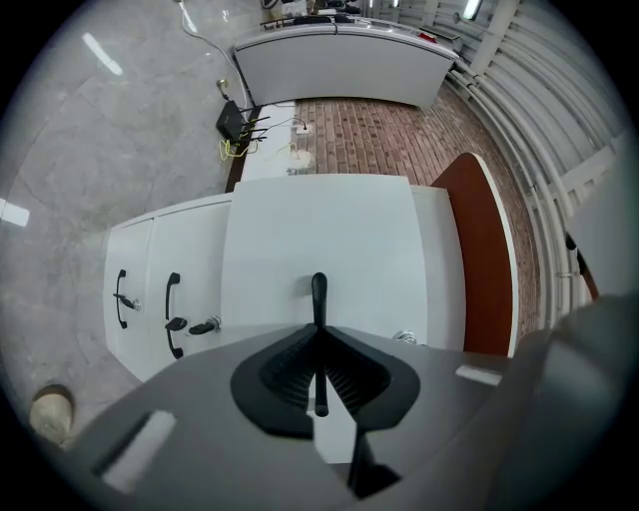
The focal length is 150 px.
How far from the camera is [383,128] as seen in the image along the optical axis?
2.793 feet

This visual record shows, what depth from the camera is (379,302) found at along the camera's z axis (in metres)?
0.13

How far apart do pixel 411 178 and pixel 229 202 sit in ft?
3.17

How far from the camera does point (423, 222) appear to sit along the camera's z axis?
5.96 inches

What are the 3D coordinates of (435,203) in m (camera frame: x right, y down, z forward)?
(0.146, -0.063, 0.155)

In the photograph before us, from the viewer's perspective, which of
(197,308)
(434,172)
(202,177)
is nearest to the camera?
(197,308)

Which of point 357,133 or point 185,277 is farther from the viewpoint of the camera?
point 357,133

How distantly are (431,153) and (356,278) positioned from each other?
1242 mm

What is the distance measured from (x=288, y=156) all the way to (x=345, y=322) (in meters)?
0.99

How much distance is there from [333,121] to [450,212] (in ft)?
3.84

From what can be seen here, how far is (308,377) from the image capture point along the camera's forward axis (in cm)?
8.5

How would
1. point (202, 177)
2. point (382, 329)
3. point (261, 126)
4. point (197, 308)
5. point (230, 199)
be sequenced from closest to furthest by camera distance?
point (382, 329) → point (197, 308) → point (230, 199) → point (202, 177) → point (261, 126)

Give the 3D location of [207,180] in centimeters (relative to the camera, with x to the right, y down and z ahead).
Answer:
(-55.1, -36.4, 60.0)

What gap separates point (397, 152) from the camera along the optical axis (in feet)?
2.63

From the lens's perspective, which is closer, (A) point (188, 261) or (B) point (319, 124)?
(A) point (188, 261)

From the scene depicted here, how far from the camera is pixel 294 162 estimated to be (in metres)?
0.82

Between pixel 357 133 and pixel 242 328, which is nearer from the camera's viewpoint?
pixel 242 328

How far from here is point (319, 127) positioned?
0.88m

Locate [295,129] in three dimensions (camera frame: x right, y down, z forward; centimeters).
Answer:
(-16.8, -88.2, 88.1)

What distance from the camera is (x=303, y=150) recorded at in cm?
83.8

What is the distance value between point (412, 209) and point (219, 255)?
217 millimetres

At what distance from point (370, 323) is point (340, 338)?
0.178 feet

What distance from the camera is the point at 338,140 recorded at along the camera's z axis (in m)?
0.84
